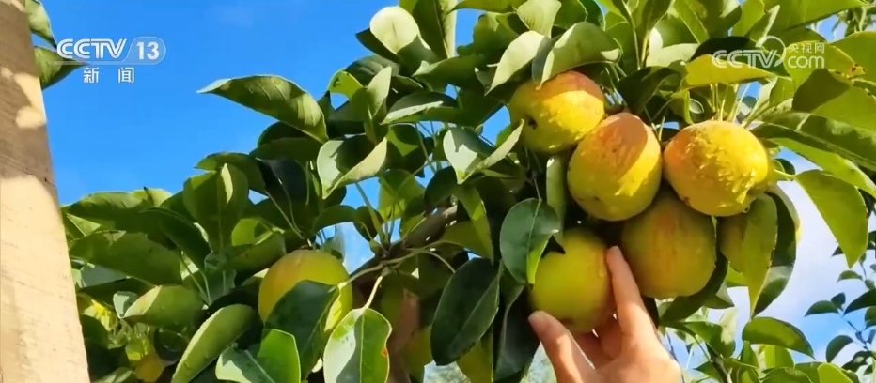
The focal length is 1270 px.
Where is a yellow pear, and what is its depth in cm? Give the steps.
Position in the image: (616, 168)
Opposite edges: (596, 217), (637, 117)
Size in the image = √((637 − 596)² + (217 − 117)²) = 108 px
True size ≈ 7.7 cm
Depth = focal length × true size / size in the image = 1270 × 7.7 / 108 = 90.5 cm
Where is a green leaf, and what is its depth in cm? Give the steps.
Position in the image: (274, 101)
Opposite edges: (216, 80), (324, 120)
Size in the image = √((324 − 216)² + (120 − 80)²) = 115 px
True size ≈ 8.5 cm
Depth = focal length × true size / size in the image = 1270 × 8.5 / 115 = 93.9 cm
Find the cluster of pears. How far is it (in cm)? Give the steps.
Position in the image: (635, 196)
Opposite edges: (509, 115), (737, 247)
Size in the image = √((737 − 509)² + (247 − 115)²) = 263 px
True size ≈ 19.0 cm
Depth = focal length × true size / size in the image = 1270 × 19.0 / 263 = 91.7 cm
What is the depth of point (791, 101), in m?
0.946
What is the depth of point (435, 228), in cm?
97.8
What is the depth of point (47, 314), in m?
0.715
